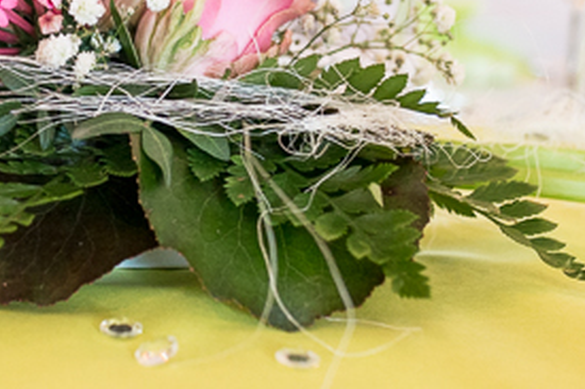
Question: I'd like the distance from the camera to the floral centerpiece.
Answer: 0.45m.

Question: I'd like the distance from the camera to the dark green broad leaf @ 241,251.
Answer: 0.44m.

